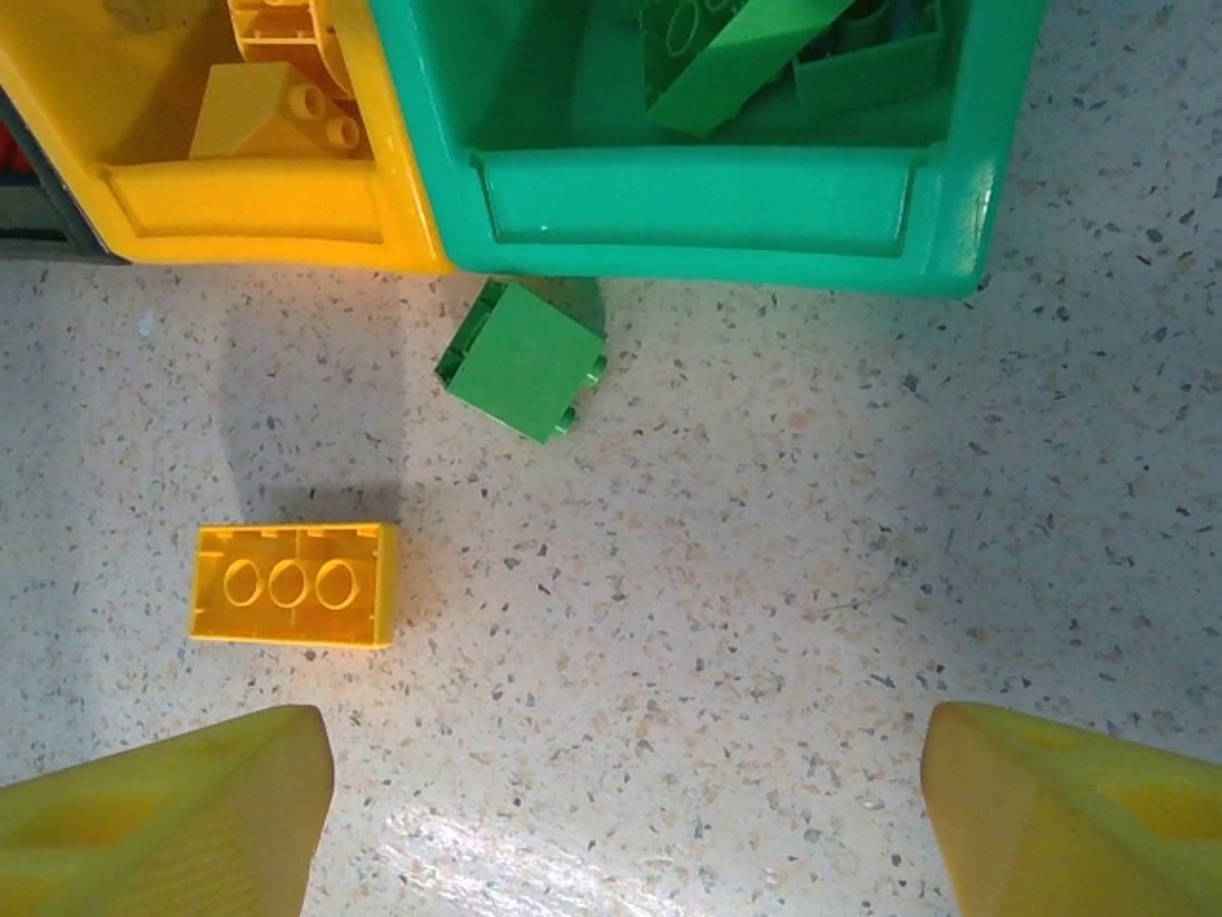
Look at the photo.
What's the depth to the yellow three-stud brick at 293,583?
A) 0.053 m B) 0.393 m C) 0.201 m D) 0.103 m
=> C)
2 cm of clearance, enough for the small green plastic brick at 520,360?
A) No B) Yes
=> A)
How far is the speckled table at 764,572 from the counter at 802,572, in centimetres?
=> 0.9 cm
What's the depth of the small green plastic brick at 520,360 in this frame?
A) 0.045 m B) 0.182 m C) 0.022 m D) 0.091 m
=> B)
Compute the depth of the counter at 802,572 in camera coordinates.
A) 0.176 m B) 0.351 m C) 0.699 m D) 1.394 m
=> A)
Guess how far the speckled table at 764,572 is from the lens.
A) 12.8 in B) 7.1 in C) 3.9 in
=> B)
